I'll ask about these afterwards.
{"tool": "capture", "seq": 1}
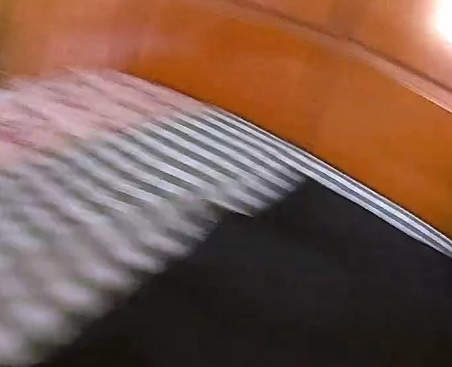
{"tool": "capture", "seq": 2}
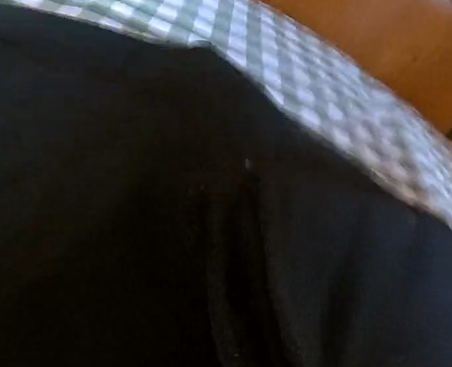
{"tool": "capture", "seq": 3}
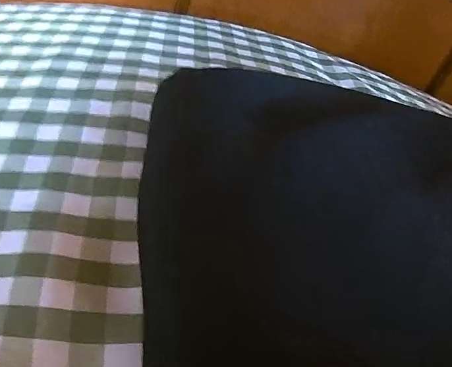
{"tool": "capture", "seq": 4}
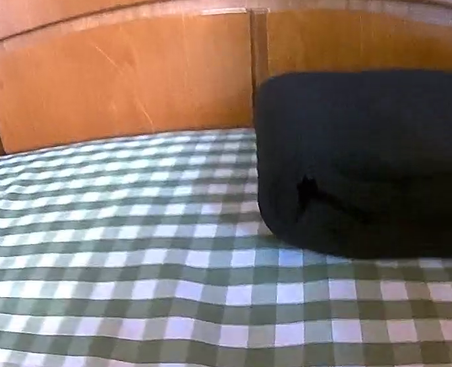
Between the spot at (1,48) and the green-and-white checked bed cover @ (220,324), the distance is 500 mm.
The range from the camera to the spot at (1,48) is 484 mm.
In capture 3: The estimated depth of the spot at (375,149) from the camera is 190 mm.
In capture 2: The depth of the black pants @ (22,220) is 111 mm.
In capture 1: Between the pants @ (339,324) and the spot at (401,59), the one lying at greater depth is the spot at (401,59).
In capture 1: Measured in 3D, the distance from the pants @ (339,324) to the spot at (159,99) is 391 mm.
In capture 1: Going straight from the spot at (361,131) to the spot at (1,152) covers 412 mm.
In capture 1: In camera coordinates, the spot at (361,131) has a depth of 502 mm.
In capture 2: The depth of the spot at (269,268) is 105 mm.
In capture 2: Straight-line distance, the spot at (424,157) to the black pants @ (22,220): 386 mm.
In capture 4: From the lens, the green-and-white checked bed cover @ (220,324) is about 204 mm away.
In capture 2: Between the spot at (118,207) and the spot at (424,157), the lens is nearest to the spot at (118,207).
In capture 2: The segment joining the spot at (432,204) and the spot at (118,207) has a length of 288 mm.
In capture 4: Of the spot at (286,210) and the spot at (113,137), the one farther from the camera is the spot at (113,137).
